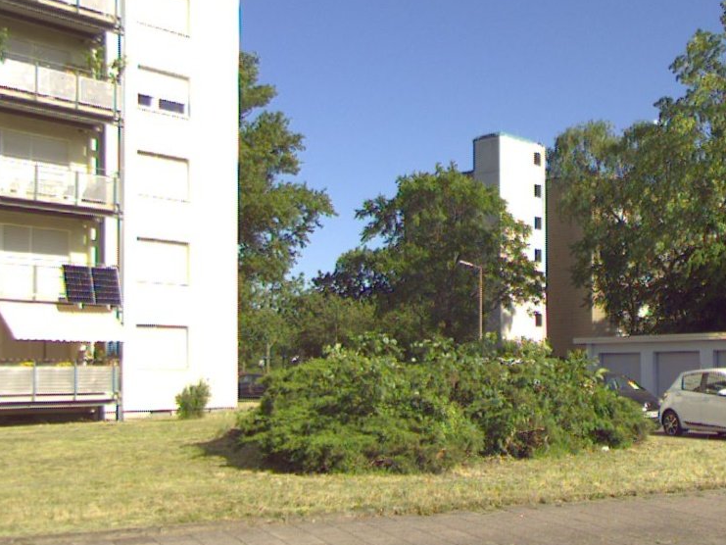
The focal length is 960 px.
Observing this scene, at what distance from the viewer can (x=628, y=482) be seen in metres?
10.1

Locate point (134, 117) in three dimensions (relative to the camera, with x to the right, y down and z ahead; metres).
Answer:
(-7.35, -4.86, 33.41)

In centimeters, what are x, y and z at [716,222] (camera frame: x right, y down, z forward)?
(1504, -211, 3973)

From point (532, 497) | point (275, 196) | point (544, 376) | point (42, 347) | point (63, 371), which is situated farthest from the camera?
point (275, 196)

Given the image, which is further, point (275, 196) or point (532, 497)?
point (275, 196)

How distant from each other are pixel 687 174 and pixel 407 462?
35.6m

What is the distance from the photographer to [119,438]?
53.5 feet

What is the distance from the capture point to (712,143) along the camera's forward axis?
139 ft

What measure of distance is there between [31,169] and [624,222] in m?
34.8

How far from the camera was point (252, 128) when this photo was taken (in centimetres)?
7200

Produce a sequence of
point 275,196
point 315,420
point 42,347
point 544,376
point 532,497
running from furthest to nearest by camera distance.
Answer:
point 275,196, point 42,347, point 544,376, point 315,420, point 532,497

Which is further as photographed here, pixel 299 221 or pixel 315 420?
pixel 299 221

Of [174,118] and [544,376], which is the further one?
[174,118]

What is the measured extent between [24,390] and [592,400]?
1917 cm

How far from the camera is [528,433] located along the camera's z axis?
42.7 ft

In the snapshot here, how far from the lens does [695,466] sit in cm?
1127

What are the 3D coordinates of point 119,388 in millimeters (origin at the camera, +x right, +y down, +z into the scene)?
(-7736, 3648, 32180)

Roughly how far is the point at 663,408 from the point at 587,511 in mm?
13571

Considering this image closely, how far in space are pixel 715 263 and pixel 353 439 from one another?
98.3 feet

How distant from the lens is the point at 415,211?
63.7 metres

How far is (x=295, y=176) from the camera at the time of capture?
76.0 metres

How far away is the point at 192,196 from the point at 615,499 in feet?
88.8

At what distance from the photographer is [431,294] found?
6369cm
